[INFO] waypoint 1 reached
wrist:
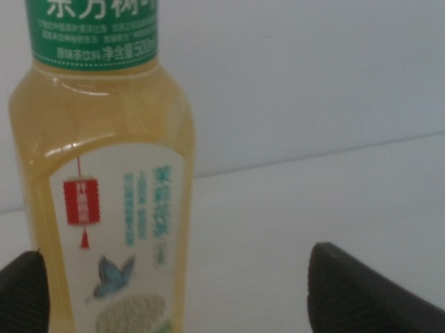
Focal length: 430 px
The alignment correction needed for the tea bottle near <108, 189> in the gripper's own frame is 2.2 centimetres to the left and 1.5 centimetres up.
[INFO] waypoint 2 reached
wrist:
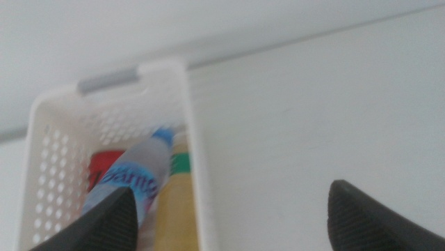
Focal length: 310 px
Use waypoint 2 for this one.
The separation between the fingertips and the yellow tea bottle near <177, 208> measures 25.2 centimetres.
